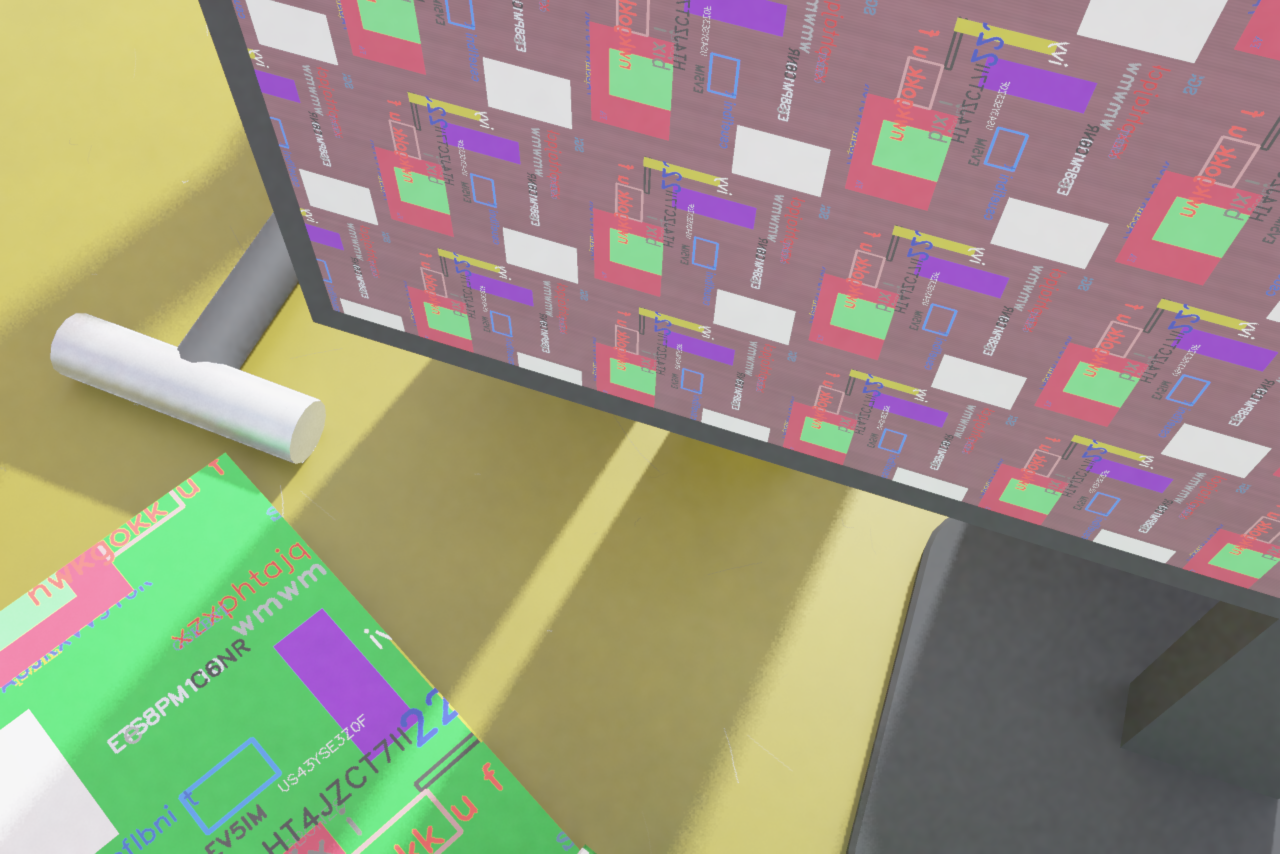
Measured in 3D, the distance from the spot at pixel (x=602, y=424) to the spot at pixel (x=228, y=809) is 8.0 inches.
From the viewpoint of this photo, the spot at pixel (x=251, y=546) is 18.8 inches away.
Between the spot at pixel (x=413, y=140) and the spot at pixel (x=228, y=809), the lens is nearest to the spot at pixel (x=413, y=140).
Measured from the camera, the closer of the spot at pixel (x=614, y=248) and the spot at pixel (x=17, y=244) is the spot at pixel (x=614, y=248).
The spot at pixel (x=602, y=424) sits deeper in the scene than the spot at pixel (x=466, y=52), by 10.8 inches.
